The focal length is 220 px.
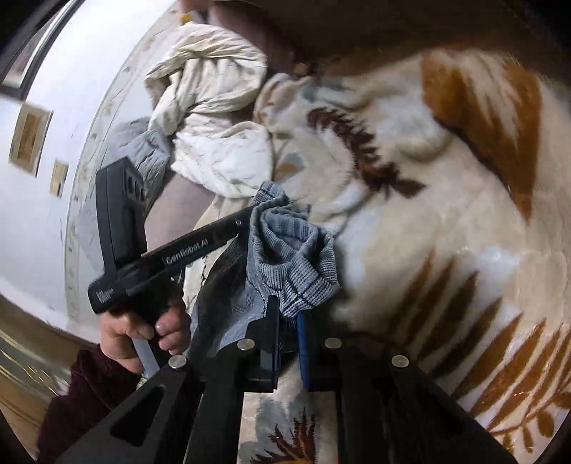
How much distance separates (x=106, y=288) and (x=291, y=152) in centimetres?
29.0

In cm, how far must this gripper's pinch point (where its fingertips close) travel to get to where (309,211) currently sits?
8.9

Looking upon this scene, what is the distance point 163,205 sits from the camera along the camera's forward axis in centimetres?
57.3

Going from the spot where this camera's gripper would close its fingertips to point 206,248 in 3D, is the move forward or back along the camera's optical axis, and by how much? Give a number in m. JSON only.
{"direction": "forward", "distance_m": 0.022}

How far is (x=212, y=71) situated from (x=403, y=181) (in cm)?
55.5

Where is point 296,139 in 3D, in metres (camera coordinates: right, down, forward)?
(0.016, -0.146, 0.276)

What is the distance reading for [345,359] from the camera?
71mm

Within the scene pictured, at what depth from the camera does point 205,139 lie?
44.2cm

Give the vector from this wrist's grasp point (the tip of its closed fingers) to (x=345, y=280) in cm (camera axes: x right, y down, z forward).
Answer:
(4.1, -1.2, 1.9)

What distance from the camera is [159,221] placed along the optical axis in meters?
0.59

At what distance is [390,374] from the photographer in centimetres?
6.1

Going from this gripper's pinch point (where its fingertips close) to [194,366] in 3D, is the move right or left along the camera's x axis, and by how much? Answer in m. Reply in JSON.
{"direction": "left", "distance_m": 0.035}

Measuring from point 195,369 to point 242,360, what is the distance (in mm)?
19

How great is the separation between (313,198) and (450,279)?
6.28 inches

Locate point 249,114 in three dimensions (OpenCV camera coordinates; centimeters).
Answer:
(-8.8, -33.3, 48.0)

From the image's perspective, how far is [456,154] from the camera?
99mm

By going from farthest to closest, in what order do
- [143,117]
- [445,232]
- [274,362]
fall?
[143,117] → [445,232] → [274,362]

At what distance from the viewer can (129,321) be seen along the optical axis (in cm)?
13.1

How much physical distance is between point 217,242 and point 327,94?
0.23 m

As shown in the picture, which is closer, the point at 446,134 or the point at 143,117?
the point at 446,134

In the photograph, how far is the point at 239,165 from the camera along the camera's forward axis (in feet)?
1.20

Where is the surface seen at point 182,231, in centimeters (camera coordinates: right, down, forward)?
(-30.5, -4.2, 60.2)

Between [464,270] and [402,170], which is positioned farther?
[402,170]

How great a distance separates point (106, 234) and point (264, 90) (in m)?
0.37

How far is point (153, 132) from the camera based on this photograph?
0.45m

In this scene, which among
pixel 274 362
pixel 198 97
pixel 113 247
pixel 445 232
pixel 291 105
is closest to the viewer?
pixel 274 362

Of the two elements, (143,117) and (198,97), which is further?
(143,117)
